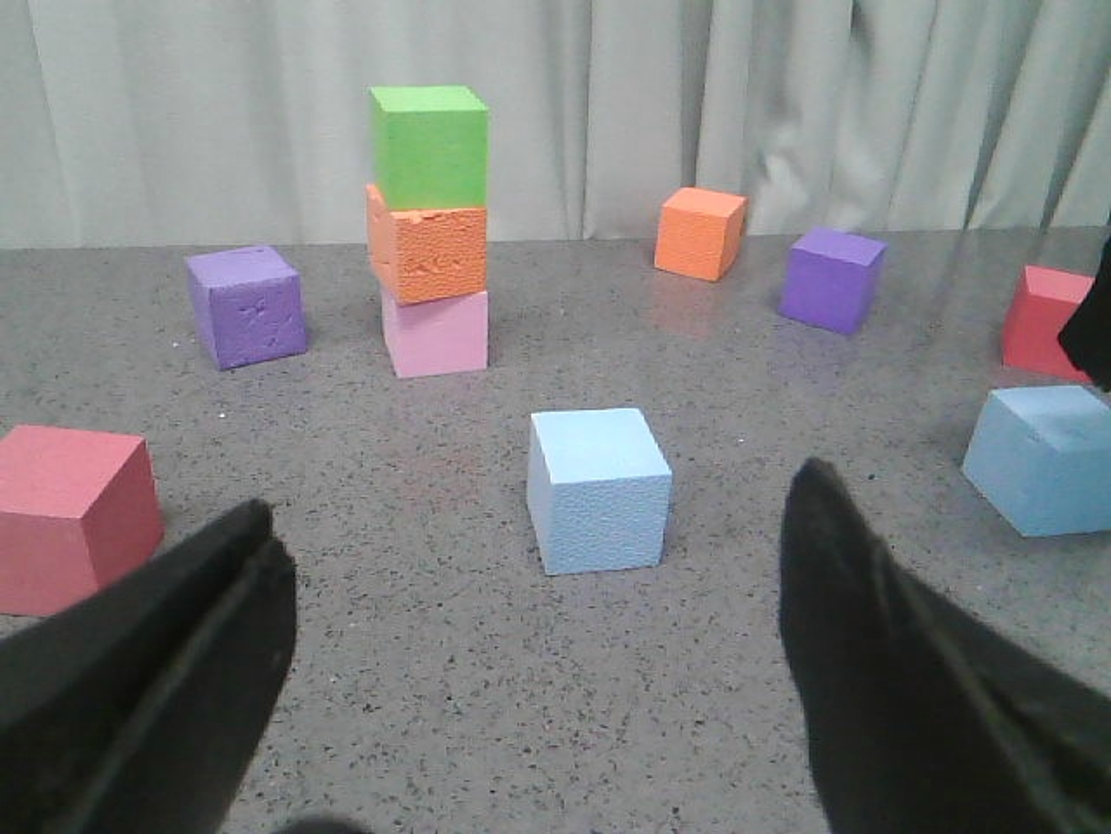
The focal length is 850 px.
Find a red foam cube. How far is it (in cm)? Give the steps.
Pixel: (1047, 294)
Edges: (1042, 372), (1063, 272)
Size in the image = √((1063 − 1042)² + (372 − 272)²) = 102 px
Physical size ≈ 7.7 cm
Depth = focal length × physical size / size in the image = 850 × 7.7 / 102 = 64.2 cm
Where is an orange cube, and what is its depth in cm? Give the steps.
Pixel: (700, 218)
Edges: (692, 275), (707, 190)
Size in the image = √((707 − 692)² + (275 − 190)²) = 86 px
Physical size ≈ 7.8 cm
Depth = focal length × physical size / size in the image = 850 × 7.8 / 86 = 77.1 cm
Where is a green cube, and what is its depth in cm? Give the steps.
Pixel: (426, 129)
Edges: (428, 88), (431, 208)
Size in the image = √((431 − 428)² + (208 − 88)²) = 120 px
Physical size ≈ 7.5 cm
Depth = focal length × physical size / size in the image = 850 × 7.5 / 120 = 53.1 cm
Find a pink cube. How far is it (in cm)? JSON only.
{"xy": [434, 337], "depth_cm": 56.8}
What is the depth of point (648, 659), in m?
0.382
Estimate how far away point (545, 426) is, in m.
0.433
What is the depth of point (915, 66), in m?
0.799
